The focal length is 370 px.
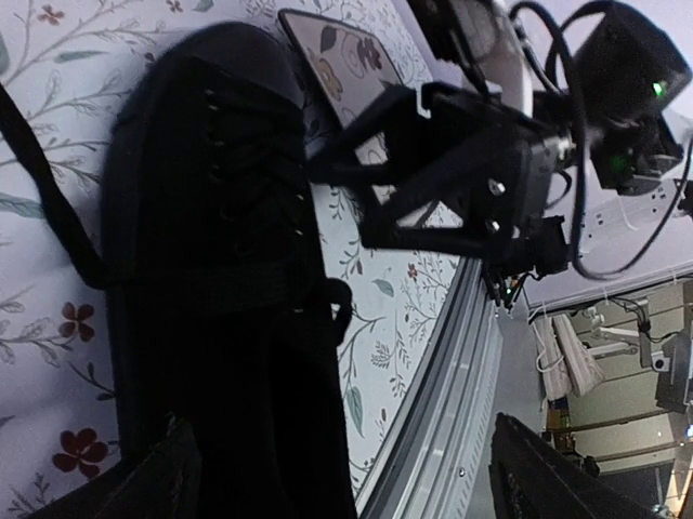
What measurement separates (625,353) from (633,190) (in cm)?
130.0

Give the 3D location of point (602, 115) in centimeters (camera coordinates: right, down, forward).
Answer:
(15.0, -8.1, 16.7)

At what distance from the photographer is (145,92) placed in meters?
0.138

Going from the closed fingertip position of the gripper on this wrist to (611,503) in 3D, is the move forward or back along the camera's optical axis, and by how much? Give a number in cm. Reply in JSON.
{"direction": "back", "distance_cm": 4.7}

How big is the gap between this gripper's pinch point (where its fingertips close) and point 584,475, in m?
0.063

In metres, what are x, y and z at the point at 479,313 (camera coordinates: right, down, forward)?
(0.180, 0.078, 0.463)

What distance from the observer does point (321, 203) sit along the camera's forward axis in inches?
9.43

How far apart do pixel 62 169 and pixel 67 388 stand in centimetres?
8.0

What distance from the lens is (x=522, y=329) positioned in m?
0.697

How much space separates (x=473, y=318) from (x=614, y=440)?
459.4 cm

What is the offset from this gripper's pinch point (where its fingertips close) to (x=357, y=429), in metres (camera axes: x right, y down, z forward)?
(0.009, 0.056, 0.116)

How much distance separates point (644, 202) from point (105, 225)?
55.9 centimetres

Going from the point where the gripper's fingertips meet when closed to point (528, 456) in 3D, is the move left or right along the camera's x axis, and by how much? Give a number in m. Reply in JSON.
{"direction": "right", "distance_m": 0.043}

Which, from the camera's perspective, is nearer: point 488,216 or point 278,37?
point 488,216

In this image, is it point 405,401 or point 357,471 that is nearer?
point 357,471

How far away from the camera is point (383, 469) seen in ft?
0.715

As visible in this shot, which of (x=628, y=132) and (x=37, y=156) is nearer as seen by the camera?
(x=37, y=156)

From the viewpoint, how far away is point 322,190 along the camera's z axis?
0.804ft

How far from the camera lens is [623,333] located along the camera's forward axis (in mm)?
1082

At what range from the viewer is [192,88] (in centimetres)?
15.7

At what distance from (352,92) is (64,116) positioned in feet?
0.811

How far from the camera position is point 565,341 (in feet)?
2.646

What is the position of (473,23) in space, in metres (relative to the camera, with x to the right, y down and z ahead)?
(0.057, -0.101, 0.133)

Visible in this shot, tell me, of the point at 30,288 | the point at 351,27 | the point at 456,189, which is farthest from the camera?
the point at 351,27

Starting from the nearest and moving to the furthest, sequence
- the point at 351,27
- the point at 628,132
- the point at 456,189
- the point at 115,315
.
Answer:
the point at 115,315
the point at 456,189
the point at 628,132
the point at 351,27

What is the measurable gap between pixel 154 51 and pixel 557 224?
56.2cm

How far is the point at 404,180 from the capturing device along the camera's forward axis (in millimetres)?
226
